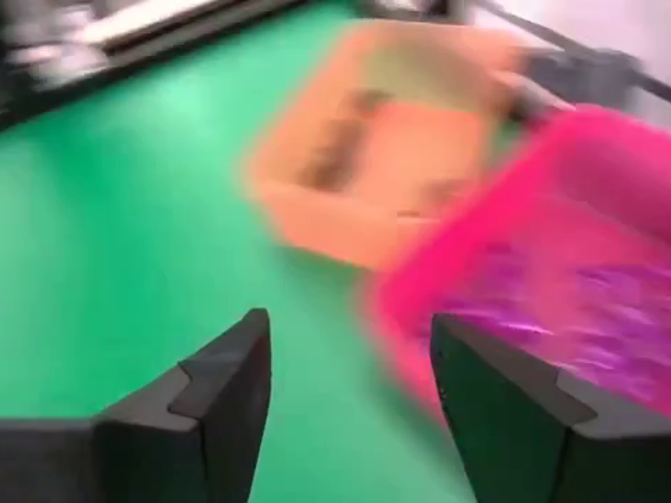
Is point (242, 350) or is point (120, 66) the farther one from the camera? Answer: point (120, 66)
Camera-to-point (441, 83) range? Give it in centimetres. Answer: 38.0 cm
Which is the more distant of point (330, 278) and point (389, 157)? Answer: point (389, 157)
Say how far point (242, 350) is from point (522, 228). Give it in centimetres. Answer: 26.9 cm
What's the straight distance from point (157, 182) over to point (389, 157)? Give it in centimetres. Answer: 20.5 cm
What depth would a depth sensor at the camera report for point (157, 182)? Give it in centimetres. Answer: 39.7 cm
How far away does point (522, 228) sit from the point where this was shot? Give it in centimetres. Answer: 30.7 cm
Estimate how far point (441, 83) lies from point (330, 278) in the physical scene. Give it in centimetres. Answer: 19.2 cm
